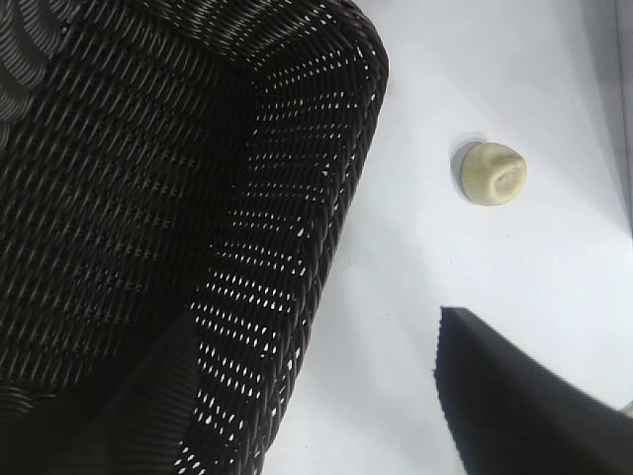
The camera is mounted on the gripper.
> what is distance of the basket at [147, 197] to the camera
Measure in centimetres. Reply in plain English.
30.5 centimetres.
> Order the pastry at [493, 173] and point [604, 301] by distance to the camera: which is closest? Reply in plain English.
Looks like the pastry at [493, 173].
> How much is the distance from the basket at [147, 197] to the pastry at [493, 173]? Measure in centimetres. Reply in plain English.
The distance is about 27.0 centimetres.
